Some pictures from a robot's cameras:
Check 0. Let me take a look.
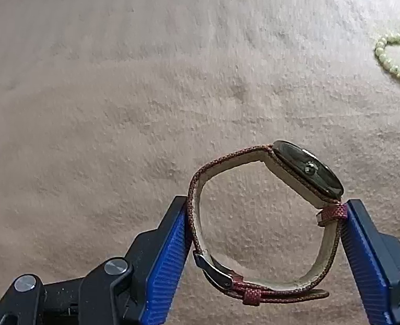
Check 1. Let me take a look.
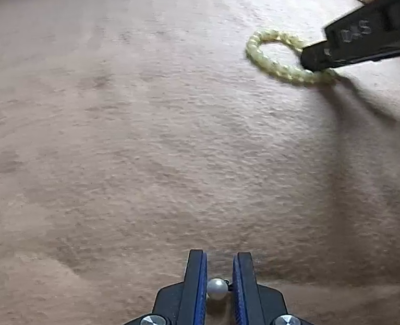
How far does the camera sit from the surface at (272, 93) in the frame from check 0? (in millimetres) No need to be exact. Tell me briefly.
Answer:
Somewhere near 222 millimeters.
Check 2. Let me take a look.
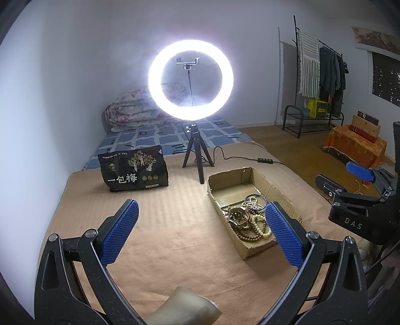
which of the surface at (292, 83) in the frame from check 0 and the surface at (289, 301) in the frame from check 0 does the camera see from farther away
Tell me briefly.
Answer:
the surface at (292, 83) in the frame from check 0
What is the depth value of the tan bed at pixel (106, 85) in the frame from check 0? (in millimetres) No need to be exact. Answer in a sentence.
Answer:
The camera is 238 millimeters from the tan bed at pixel (106, 85) in the frame from check 0.
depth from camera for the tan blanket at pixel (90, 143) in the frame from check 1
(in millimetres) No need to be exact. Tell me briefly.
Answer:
Around 162 millimeters.
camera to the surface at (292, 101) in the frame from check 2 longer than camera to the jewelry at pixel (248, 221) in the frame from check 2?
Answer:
yes
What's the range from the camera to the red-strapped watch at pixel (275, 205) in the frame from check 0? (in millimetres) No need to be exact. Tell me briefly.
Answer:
Looks like 191 millimeters.
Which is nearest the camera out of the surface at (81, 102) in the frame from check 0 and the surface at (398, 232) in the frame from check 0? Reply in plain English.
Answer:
The surface at (398, 232) in the frame from check 0, it seems.
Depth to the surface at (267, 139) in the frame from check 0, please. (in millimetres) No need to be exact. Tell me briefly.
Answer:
Maybe 209 millimeters.
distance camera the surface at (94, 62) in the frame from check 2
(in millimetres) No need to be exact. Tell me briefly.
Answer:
Maybe 791 millimeters.
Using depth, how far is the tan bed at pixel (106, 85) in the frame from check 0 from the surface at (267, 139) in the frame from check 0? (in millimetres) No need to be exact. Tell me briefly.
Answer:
Roughly 129 millimeters in a straight line.
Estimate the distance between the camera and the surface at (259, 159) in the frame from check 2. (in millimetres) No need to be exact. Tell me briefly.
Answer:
Estimated at 640 millimeters.
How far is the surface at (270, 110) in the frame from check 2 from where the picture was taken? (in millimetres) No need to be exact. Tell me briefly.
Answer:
Maybe 2005 millimeters.
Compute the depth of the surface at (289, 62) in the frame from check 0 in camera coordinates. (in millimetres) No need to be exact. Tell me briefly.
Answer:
The depth is 233 millimeters.
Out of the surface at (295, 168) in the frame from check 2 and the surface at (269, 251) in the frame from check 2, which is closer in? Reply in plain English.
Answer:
The surface at (269, 251) in the frame from check 2, by the look of it.
